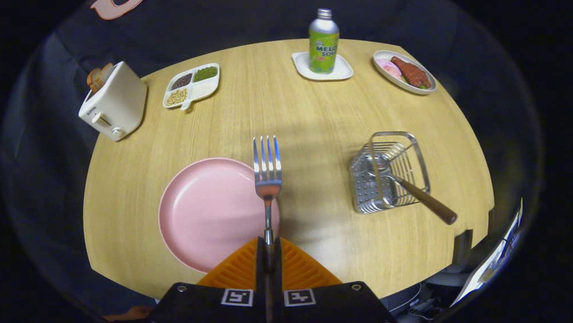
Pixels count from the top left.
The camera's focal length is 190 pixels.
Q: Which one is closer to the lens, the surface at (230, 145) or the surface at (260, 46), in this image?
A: The surface at (230, 145).
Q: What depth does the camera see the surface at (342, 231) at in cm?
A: Approx. 25cm.
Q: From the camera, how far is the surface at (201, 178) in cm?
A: Approx. 30cm.
